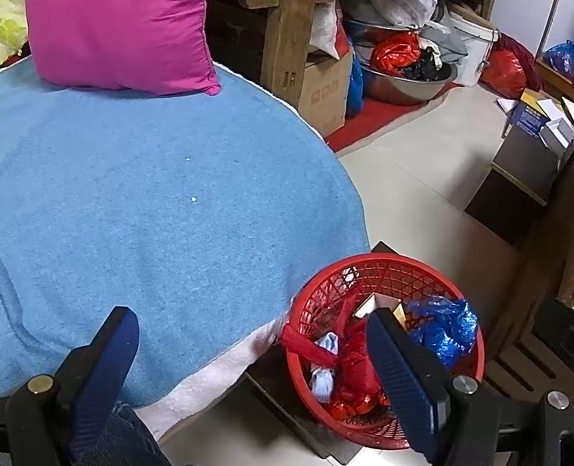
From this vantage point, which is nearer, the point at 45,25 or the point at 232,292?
the point at 232,292

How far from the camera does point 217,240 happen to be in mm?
366

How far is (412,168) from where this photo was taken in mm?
1139

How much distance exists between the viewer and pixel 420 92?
131.4 centimetres

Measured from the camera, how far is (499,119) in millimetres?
1496

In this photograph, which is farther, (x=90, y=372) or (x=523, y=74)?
(x=523, y=74)

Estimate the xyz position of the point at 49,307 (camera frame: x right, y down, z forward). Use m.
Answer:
(-0.219, 0.072, 0.274)

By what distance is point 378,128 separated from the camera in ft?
4.115

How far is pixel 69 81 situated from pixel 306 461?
31.85 inches

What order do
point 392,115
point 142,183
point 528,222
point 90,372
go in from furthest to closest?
point 392,115 > point 528,222 > point 142,183 > point 90,372

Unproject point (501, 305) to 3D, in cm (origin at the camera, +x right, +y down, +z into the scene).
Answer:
(49.3, 16.8, 69.7)

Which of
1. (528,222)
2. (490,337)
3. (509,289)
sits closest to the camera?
(490,337)

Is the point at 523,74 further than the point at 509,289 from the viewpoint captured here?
Yes

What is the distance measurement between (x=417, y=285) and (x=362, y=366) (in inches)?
5.88

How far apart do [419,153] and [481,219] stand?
340 mm

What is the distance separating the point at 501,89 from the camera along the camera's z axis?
5.281ft

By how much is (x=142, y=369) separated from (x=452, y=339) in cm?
33.5

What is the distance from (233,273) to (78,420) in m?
0.295

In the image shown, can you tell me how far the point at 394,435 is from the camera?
331mm

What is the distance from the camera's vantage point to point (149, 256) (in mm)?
335

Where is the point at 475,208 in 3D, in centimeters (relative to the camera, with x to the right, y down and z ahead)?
(58.9, -7.1, 99.9)

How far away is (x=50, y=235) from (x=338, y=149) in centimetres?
97.3

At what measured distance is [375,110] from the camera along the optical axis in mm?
1324
